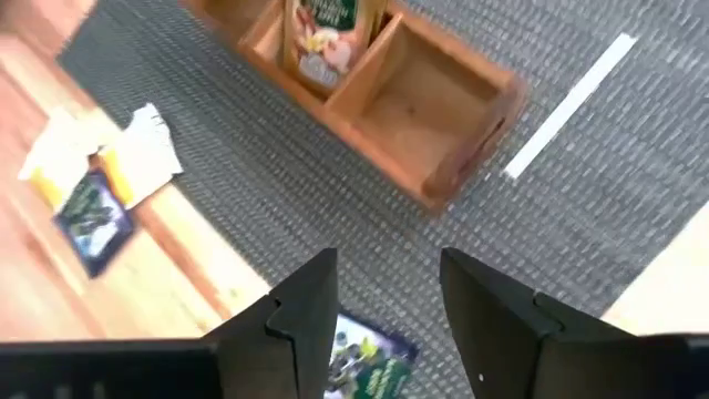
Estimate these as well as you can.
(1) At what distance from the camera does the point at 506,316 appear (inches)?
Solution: It's about 2.7in away.
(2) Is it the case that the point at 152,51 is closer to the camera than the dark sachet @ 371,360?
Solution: no
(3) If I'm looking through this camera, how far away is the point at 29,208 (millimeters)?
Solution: It's roughly 338mm from the lens.
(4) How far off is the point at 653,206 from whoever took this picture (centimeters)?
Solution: About 19.6cm from the camera.
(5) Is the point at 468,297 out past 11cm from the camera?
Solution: no
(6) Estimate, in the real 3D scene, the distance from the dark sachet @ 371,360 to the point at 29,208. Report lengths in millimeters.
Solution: Around 354mm, point to point.
